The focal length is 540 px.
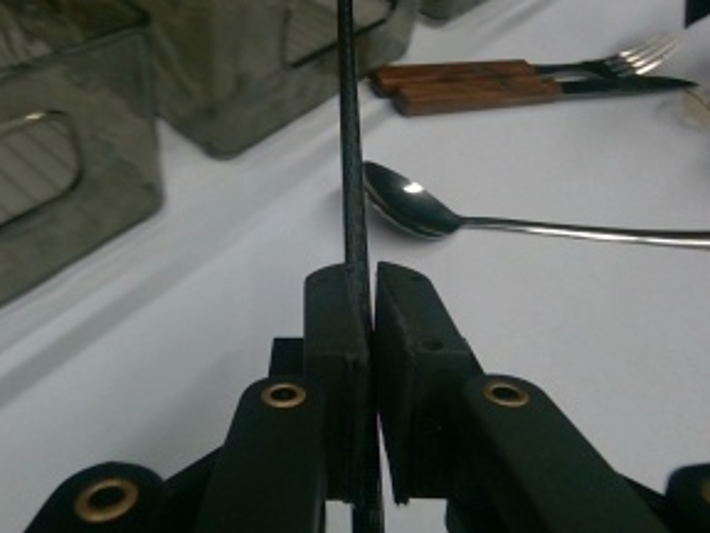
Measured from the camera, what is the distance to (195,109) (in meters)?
0.22

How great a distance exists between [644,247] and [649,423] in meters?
0.09

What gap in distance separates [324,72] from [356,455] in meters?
0.21

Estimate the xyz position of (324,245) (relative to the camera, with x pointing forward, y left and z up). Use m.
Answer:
(0.214, 0.013, 0.008)

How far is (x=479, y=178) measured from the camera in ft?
0.84

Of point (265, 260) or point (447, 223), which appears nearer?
point (265, 260)

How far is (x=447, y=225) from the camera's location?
22.5 cm

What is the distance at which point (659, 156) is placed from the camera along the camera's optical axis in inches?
11.59

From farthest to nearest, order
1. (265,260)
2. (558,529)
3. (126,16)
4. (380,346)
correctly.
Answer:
(265,260)
(126,16)
(380,346)
(558,529)

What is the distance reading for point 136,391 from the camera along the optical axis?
6.39 inches

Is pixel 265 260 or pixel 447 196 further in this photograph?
pixel 447 196

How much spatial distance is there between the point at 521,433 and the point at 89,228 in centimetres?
16.6

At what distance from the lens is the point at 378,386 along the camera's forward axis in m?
0.09

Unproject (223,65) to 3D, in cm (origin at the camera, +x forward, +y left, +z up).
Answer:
(19.9, 5.0, 7.6)

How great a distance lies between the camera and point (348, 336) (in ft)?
0.27

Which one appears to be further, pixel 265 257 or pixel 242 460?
pixel 265 257

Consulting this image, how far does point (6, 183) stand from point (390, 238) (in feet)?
0.51

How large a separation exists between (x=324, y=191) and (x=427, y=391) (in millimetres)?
164

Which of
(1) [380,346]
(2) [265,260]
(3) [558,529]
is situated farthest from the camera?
(2) [265,260]

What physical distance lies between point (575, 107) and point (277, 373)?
0.937ft

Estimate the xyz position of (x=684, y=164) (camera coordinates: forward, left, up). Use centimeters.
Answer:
(29.4, -17.2, 5.4)

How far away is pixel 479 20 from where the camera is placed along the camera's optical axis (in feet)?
1.18

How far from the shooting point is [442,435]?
80 millimetres
